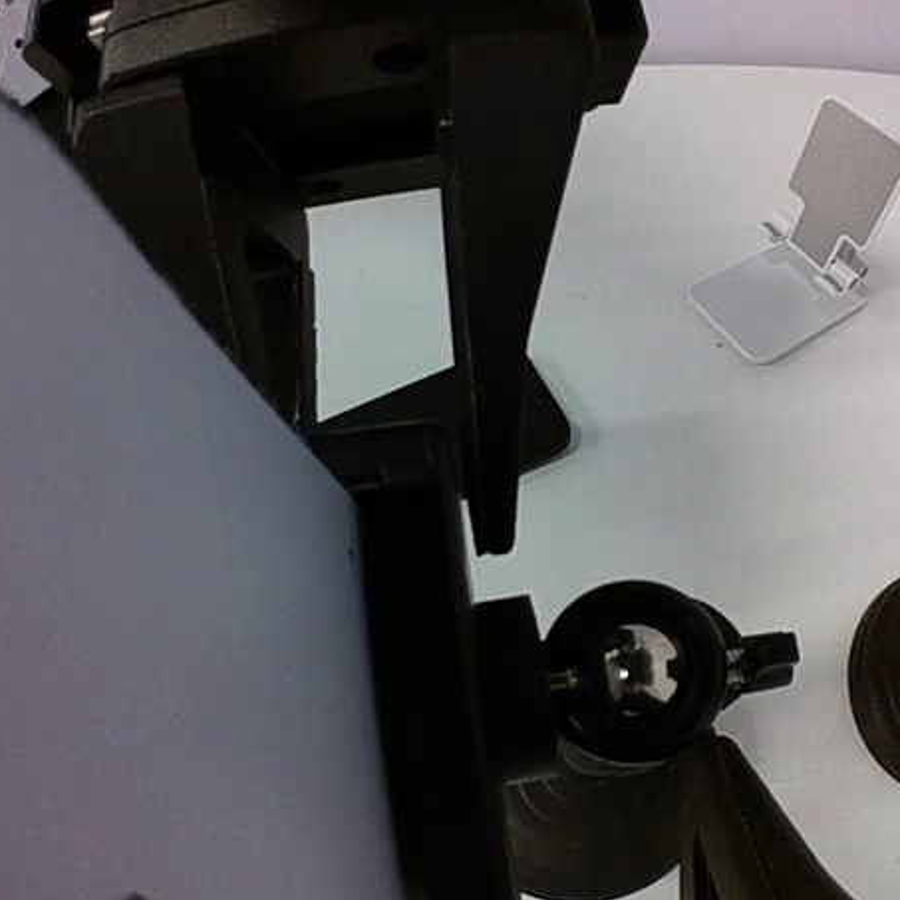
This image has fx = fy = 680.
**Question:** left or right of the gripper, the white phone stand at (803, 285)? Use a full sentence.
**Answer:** To bring the tool in line with the white phone stand, nudge it right.

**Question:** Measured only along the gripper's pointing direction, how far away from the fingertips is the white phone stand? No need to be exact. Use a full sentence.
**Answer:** The white phone stand lies ahead of the gripper tips, along the gripper axis, by 0.33 m.

